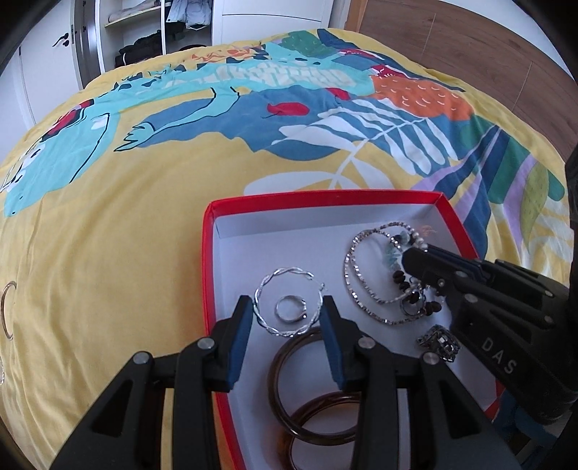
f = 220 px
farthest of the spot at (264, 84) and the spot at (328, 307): spot at (264, 84)
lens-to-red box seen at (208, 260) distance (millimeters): 116
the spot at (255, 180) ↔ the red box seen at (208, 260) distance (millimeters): 98
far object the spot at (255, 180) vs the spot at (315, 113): spot at (315, 113)
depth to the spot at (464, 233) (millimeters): 149
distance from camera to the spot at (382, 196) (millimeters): 159
